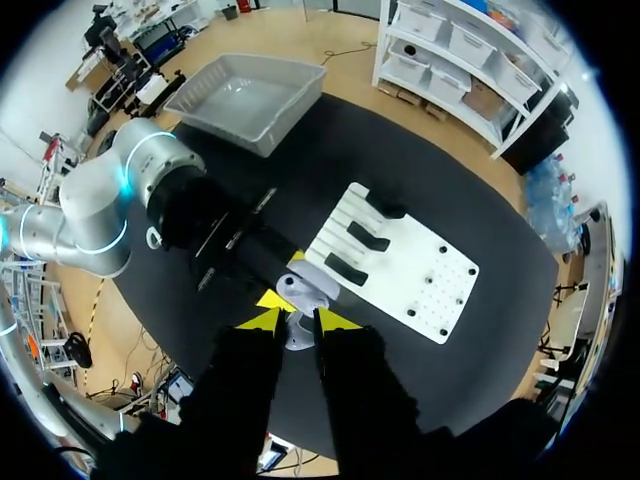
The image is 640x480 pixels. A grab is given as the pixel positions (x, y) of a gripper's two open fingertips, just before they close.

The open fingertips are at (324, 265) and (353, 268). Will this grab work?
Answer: No

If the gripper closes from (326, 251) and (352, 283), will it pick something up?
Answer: No

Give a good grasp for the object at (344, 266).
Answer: [[336, 281], [351, 258]]

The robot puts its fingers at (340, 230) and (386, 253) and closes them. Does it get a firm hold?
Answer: Yes

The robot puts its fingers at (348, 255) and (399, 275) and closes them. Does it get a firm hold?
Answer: No

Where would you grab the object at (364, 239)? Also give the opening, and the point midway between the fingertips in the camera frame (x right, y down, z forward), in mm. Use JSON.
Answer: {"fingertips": [[358, 250], [371, 227]], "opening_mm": 42, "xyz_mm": [90, 9, 320]}

